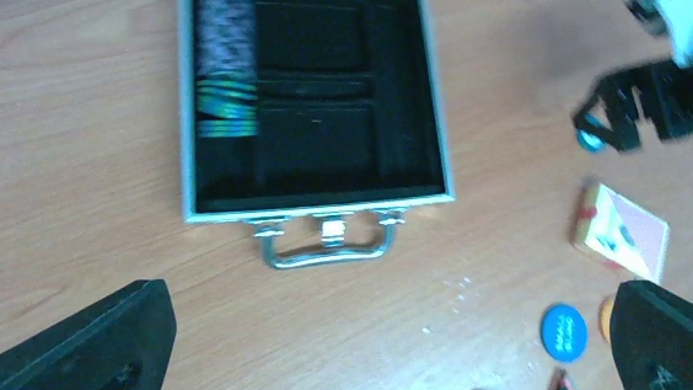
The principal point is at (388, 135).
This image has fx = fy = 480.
### Could you estimate how far the chips is from the gripper's fingertips in each direction? Please give signed x, y, z in m, where the axes are x right, y down, z forward.
-0.118, -0.090, 0.256

### Provide the 3D position vector of the handle in the camera's frame, axes x right, y down, z forward, in m.
-0.048, 0.084, 0.370

